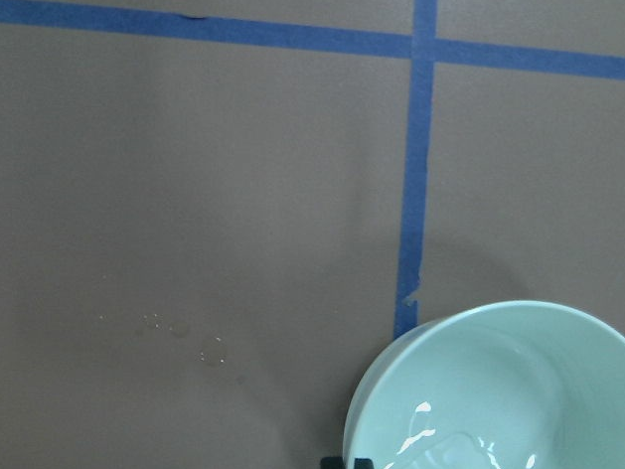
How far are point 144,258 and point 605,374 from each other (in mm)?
184

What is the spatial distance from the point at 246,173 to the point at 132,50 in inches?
2.58

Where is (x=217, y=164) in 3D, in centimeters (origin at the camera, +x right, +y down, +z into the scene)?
(-3.8, -2.8, 18.5)

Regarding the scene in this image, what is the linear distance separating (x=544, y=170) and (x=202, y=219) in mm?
144

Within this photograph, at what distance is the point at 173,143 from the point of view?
18.3 centimetres

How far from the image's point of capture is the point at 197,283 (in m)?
0.18

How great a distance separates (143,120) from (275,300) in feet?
0.29

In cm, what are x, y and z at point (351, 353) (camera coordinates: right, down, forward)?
(1.6, 4.9, 19.0)

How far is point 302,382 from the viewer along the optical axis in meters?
0.19

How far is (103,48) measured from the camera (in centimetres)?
18.1

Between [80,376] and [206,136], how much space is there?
107 mm

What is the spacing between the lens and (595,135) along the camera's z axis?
0.20 metres

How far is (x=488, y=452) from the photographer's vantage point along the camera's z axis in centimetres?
19.7

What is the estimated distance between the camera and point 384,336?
0.19 m

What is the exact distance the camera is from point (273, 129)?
0.612ft

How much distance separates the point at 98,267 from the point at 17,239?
0.107 feet

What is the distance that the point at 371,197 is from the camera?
7.47 inches

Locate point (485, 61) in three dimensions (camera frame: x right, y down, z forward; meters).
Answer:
(0.072, -0.073, 0.193)
